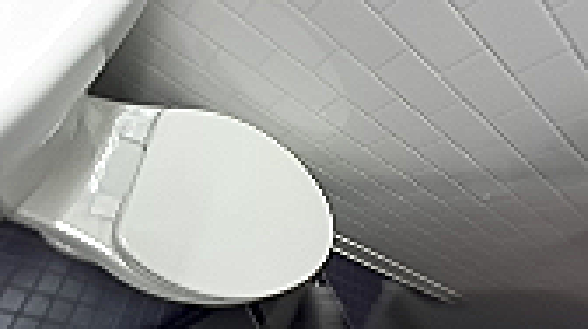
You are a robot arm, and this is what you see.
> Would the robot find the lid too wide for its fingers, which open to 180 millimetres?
Yes.
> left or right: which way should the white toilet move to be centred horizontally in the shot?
Right.
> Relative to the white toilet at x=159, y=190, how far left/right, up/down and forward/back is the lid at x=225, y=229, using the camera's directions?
108 millimetres right, then 75 millimetres down, then 45 millimetres forward.
